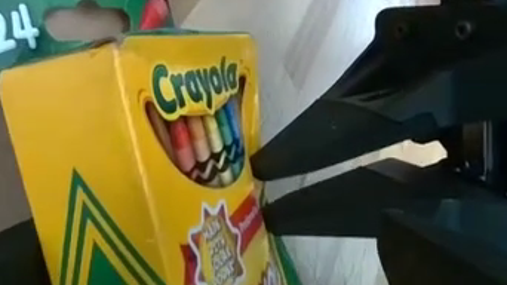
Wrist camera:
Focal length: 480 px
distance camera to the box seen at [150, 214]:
8 cm
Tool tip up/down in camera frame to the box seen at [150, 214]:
Up
